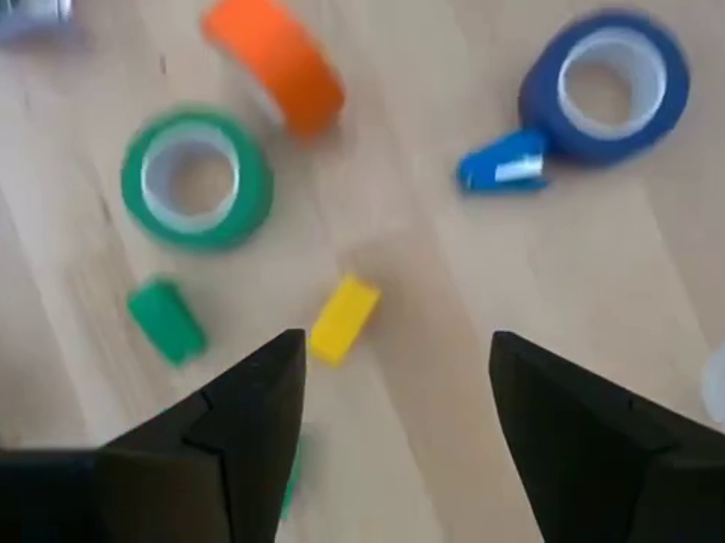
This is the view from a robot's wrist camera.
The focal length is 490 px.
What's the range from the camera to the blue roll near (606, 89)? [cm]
Its depth is about 22.2 centimetres.
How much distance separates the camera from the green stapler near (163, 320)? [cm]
Approximately 21.3 centimetres.
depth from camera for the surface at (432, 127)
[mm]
Its depth is about 226 millimetres.
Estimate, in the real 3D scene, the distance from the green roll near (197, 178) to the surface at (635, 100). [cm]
Straight line: 20.2 centimetres.
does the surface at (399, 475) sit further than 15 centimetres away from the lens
yes
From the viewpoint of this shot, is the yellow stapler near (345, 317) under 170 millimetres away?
no
